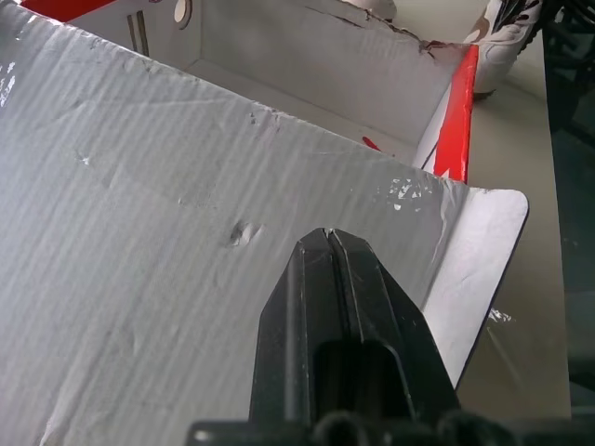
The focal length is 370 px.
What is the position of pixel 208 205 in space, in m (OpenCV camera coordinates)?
(-0.027, -0.006, 0.112)

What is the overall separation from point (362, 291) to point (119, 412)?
0.268 ft

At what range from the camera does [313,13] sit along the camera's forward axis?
21.7cm

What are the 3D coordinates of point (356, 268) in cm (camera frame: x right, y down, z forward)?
(1.3, 1.0, 8.3)

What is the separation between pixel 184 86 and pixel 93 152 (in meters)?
0.036

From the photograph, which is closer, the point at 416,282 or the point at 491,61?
the point at 416,282

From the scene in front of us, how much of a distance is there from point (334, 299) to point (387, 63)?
0.196m

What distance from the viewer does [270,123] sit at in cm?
11.7

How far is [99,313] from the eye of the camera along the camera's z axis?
0.350ft

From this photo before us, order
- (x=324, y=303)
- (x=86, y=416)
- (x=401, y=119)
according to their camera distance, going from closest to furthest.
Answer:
1. (x=324, y=303)
2. (x=86, y=416)
3. (x=401, y=119)

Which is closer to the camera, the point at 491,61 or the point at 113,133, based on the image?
the point at 113,133

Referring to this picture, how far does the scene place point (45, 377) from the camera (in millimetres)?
105

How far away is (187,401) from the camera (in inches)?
4.09

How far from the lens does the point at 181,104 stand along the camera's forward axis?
4.63 inches

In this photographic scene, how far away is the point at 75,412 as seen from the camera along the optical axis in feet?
0.341

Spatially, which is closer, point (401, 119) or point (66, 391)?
point (66, 391)

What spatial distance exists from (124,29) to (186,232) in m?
0.138

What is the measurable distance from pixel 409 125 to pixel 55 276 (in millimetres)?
218

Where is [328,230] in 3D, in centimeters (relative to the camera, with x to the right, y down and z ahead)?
(1.0, 0.2, 11.3)

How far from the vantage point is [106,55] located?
0.121m

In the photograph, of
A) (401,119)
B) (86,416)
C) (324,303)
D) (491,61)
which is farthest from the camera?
(491,61)

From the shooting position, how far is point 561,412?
0.173m

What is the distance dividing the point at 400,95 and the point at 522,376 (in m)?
0.172
